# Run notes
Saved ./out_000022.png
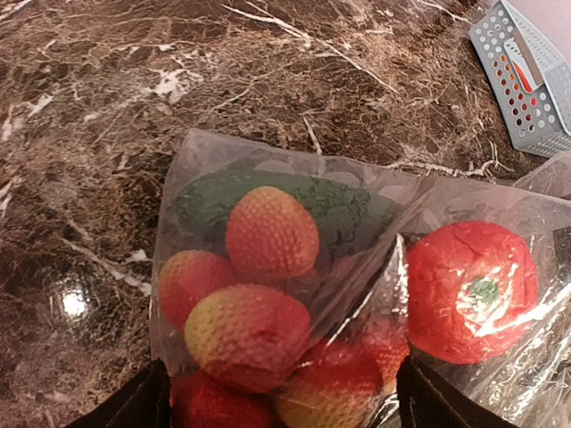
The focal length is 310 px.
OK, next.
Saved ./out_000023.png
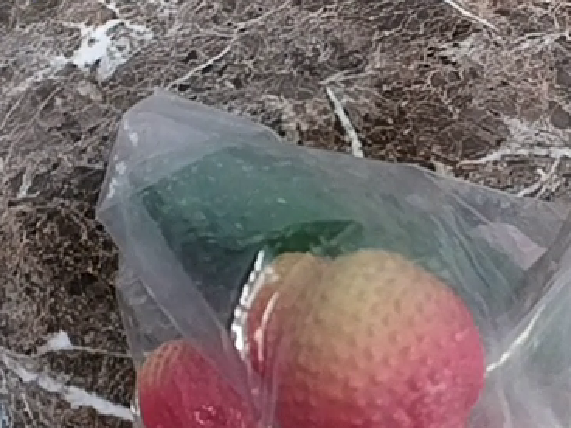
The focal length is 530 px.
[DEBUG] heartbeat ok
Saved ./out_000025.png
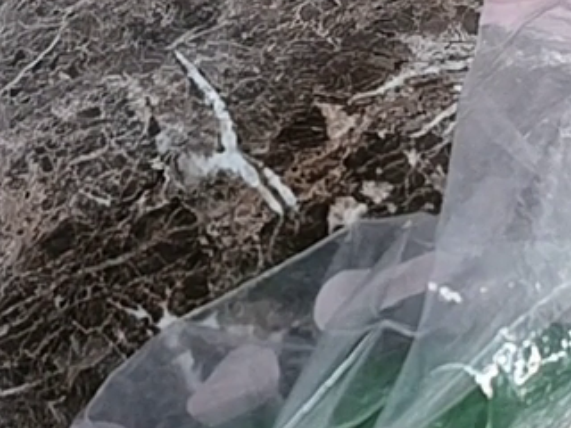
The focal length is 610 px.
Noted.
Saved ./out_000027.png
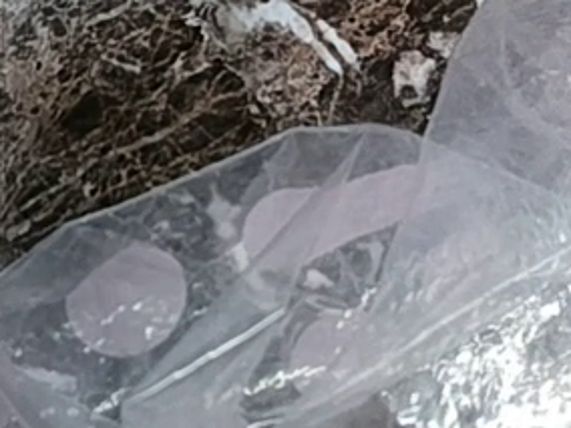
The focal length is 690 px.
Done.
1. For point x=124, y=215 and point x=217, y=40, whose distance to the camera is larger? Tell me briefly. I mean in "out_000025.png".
Point x=217, y=40 lies farther out.
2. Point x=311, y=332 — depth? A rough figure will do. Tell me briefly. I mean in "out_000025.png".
I'd say 18 cm.
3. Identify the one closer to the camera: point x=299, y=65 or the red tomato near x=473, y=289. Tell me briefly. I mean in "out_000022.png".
The red tomato near x=473, y=289, by the look of it.
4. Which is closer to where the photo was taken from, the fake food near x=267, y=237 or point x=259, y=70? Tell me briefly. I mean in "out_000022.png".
Pretty sure it's the fake food near x=267, y=237.
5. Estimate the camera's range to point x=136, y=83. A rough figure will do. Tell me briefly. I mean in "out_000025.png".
It's roughly 20 cm from the lens.
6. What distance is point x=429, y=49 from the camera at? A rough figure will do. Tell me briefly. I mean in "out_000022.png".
29 cm or so.
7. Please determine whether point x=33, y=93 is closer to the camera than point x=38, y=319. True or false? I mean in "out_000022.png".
false
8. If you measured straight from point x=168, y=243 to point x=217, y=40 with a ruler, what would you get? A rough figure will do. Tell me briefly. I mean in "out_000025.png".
It's about 8 cm.
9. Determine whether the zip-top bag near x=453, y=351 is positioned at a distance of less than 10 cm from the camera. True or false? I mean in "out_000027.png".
false
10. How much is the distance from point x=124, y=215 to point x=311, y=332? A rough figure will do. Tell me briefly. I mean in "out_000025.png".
Roughly 7 cm in a straight line.
